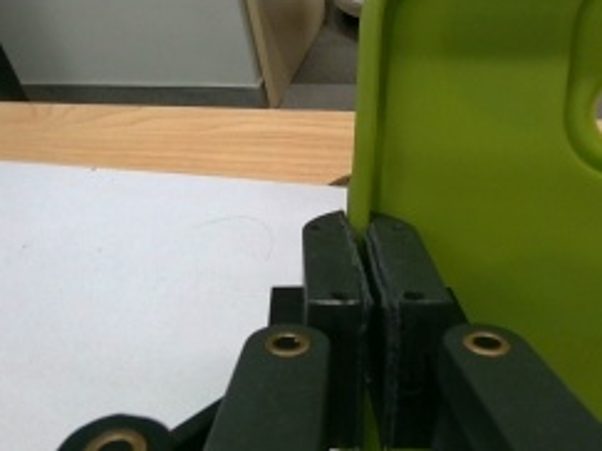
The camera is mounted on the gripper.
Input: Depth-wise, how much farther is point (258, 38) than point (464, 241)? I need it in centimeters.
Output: 124.9 cm.
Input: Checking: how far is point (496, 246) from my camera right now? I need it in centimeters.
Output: 11.6 cm.
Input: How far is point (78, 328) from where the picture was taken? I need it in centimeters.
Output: 21.6 cm.
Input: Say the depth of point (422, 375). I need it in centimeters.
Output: 7.6 cm.
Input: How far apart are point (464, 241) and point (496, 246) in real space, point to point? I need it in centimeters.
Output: 0.7 cm.
